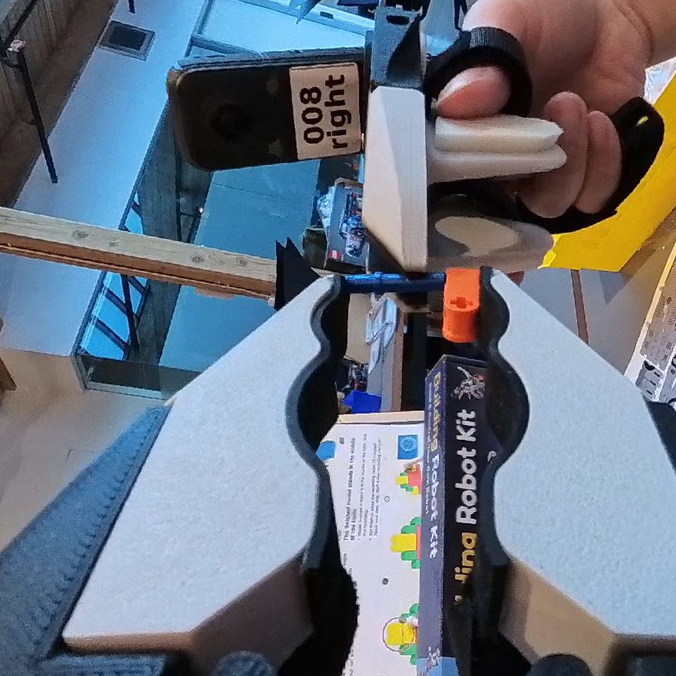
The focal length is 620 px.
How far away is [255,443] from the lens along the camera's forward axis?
0.089 meters

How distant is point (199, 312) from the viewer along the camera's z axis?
4885 millimetres

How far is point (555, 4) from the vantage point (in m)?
0.222

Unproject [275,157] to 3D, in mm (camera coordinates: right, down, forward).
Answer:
(-26, -81, 277)

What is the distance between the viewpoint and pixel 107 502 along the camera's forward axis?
8.3 centimetres

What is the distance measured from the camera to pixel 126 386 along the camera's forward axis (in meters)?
5.107

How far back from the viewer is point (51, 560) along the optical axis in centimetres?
7.6

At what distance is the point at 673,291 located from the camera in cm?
58.6

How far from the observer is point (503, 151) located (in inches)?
6.86

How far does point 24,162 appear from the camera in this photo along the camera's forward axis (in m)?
5.285

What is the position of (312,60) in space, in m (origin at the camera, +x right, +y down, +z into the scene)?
(-0.009, -0.117, 0.261)
